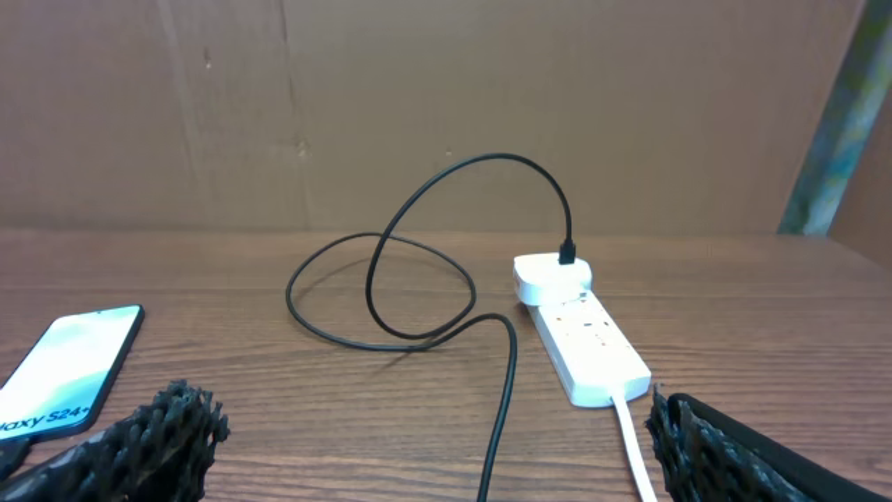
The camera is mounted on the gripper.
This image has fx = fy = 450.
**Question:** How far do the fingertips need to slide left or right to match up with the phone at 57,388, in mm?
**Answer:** Left 294 mm.

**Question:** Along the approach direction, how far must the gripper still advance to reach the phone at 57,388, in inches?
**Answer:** 7.6 in.

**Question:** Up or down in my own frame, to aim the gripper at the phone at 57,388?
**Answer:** Down.

